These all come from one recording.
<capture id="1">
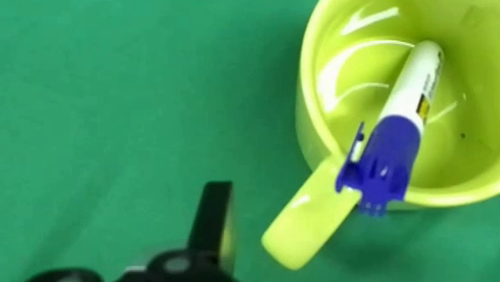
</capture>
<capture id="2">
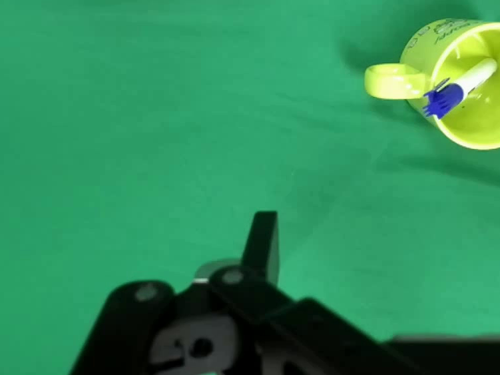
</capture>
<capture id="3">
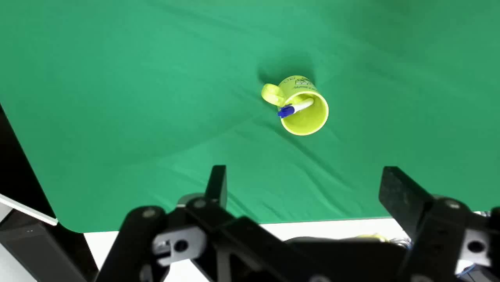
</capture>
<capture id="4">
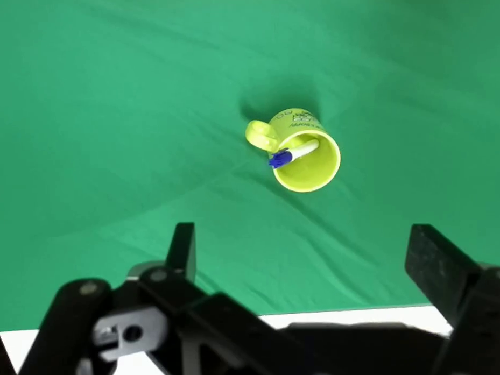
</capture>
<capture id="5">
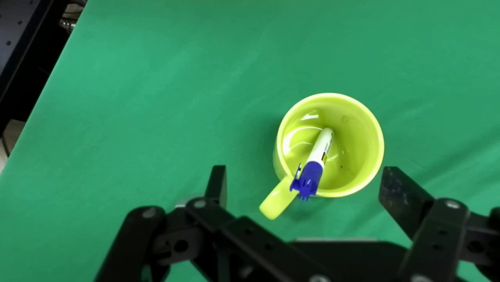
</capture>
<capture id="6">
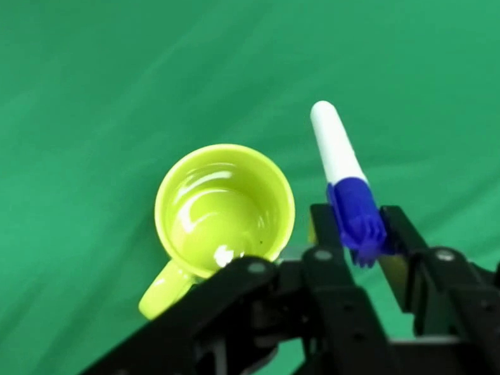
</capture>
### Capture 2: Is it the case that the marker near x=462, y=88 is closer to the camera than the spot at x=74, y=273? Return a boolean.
true

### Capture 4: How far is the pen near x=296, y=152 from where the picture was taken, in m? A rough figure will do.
Somewhere near 0.52 m.

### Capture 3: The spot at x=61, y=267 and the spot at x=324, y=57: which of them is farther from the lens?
Farther: the spot at x=61, y=267

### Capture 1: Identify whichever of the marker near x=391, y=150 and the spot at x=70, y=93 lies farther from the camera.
The spot at x=70, y=93, I'd say.

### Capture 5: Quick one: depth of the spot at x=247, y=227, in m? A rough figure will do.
Maybe 0.09 m.

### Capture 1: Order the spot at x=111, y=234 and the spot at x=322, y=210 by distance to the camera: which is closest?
The spot at x=322, y=210 is nearer the lens.

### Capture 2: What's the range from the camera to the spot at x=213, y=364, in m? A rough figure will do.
The spot at x=213, y=364 sits about 0.12 m away.

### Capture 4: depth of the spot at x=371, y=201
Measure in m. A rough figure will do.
Maybe 0.67 m.

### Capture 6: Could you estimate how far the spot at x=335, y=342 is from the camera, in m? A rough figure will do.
It's 0.09 m away.

